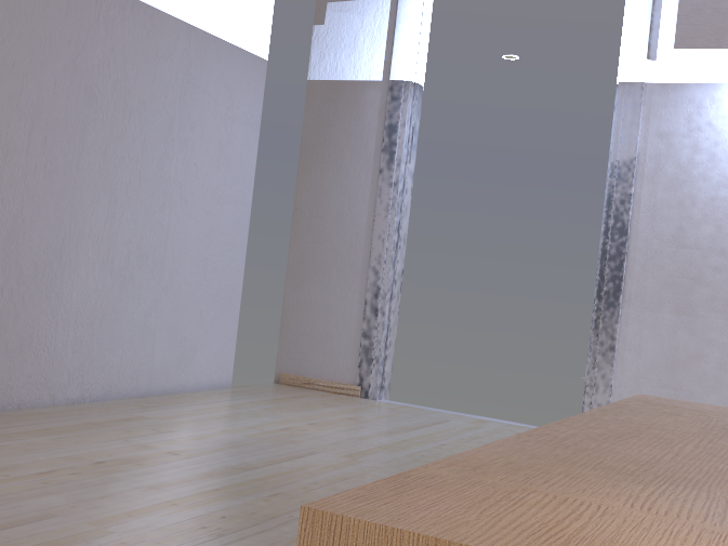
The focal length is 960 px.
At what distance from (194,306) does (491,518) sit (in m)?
2.82

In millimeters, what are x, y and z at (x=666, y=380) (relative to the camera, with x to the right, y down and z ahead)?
(1072, 379, 3399)

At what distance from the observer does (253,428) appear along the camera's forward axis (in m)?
2.93

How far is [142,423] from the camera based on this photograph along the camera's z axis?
9.24 feet

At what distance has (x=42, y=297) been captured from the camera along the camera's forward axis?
286 centimetres

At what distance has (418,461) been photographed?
2693mm

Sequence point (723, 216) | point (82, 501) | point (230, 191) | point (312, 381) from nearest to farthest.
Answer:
point (82, 501) < point (723, 216) < point (230, 191) < point (312, 381)

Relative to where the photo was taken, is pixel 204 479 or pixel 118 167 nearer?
pixel 204 479

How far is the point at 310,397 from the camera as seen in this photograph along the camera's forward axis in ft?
12.4

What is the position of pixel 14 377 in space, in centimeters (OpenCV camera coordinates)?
(-102, 31, 280)

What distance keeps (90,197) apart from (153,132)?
37cm

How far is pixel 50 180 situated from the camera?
2.84 metres

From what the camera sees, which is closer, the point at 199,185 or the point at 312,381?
the point at 199,185

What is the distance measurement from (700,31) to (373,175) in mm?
1383

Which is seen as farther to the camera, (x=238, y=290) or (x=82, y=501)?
(x=238, y=290)

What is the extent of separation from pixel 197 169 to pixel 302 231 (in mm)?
735

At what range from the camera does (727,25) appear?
316cm

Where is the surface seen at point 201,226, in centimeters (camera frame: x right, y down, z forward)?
(-60, -17, 353)

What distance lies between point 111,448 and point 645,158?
7.02ft

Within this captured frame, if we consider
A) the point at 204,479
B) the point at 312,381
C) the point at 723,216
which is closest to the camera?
the point at 204,479

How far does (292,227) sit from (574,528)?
3.36 meters

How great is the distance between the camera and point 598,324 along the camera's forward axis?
351 centimetres

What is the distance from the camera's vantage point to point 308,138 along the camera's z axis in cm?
410
